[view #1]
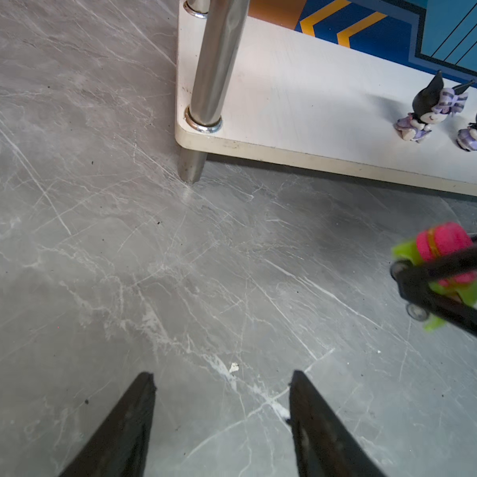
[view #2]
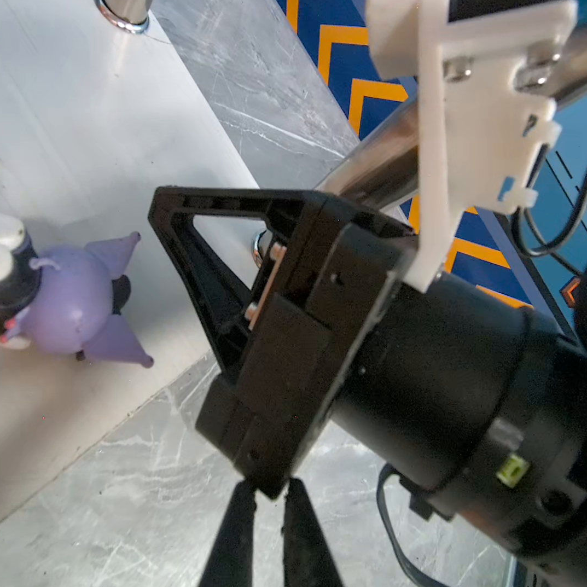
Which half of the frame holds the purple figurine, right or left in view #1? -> right
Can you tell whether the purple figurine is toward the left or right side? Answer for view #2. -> left
